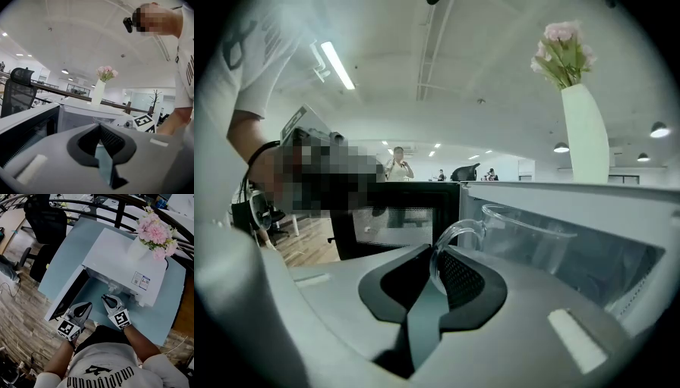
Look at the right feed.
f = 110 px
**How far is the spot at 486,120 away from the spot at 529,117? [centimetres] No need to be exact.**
171 cm

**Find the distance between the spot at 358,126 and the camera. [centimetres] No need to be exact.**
260 cm

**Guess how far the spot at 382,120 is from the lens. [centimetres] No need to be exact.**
270 cm

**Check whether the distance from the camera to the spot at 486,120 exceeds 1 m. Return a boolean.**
true

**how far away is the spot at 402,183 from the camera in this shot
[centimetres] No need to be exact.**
25 cm

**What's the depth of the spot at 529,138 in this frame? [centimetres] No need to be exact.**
335 cm

